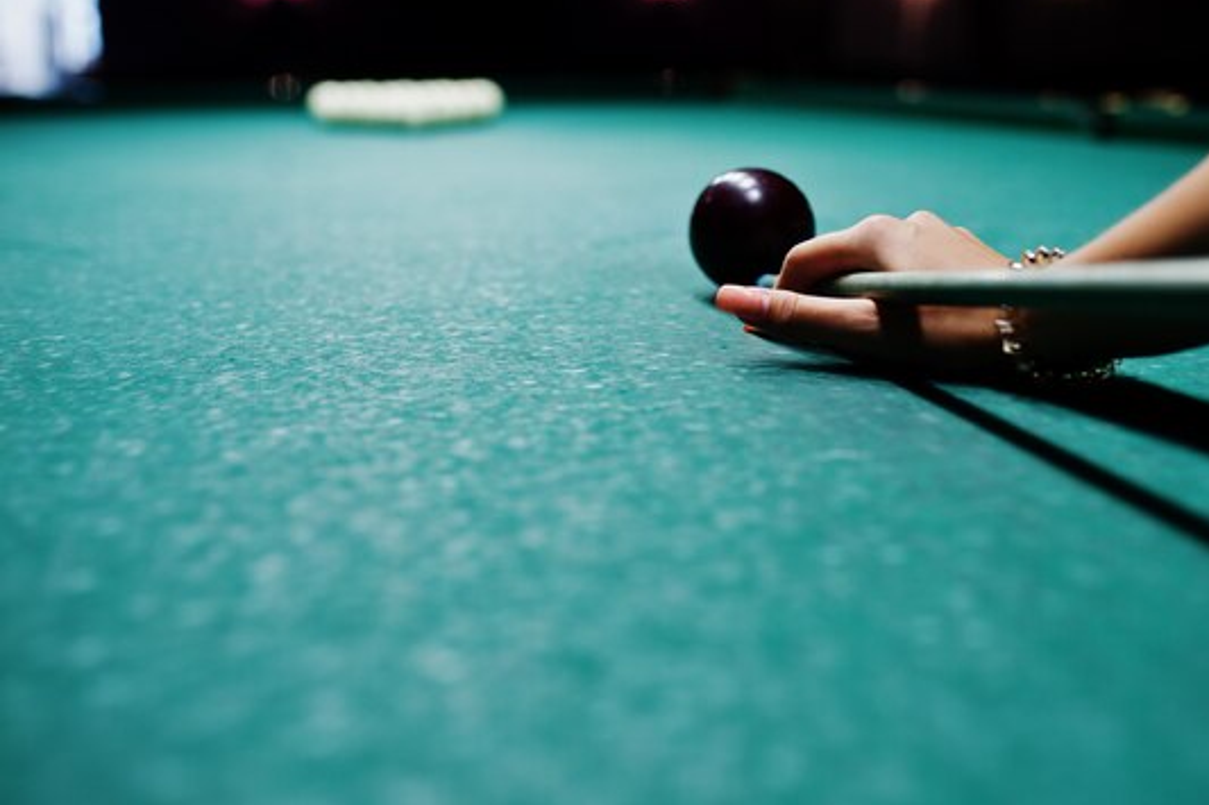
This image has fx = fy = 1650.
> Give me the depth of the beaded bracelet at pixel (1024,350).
0.739m
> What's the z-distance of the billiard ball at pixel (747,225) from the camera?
0.933m
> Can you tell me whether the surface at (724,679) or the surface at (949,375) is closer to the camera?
The surface at (724,679)
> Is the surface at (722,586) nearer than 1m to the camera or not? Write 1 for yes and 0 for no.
1
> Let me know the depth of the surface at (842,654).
0.528m
